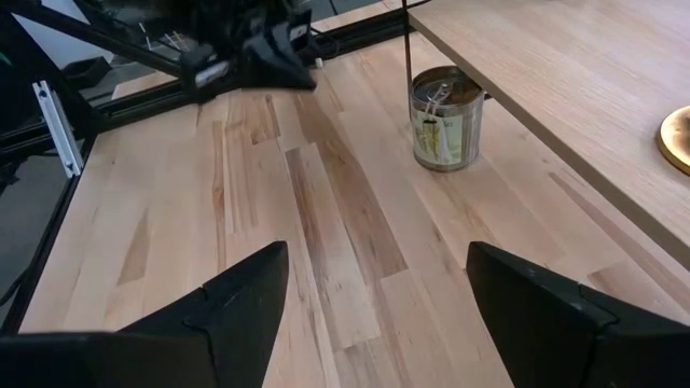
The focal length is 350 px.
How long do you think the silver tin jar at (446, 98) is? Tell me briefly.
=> The estimated length of the silver tin jar at (446, 98) is 115 millimeters.
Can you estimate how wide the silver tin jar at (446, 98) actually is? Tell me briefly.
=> For the silver tin jar at (446, 98), the width is 71 millimeters.
